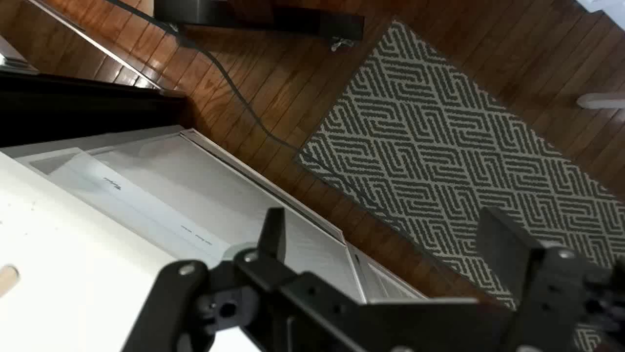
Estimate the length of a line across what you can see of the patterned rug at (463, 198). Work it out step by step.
Physical size ≈ 61.4 cm
Endpoints: (425, 250), (521, 121)
Apparent size = √((521 - 425)² + (250 - 121)²) = 161 px
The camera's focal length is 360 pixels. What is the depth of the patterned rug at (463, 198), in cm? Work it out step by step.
Distance from the camera = focal length × physical size / apparent size = 360 × 61.4 / 161 = 137.3 cm
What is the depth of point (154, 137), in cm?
87.3
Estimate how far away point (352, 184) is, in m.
1.374
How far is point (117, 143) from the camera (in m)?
0.700
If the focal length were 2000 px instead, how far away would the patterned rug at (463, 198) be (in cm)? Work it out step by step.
Distance from the camera = focal length × physical size / apparent size = 2000 × 61.4 / 161 = 762.7 cm
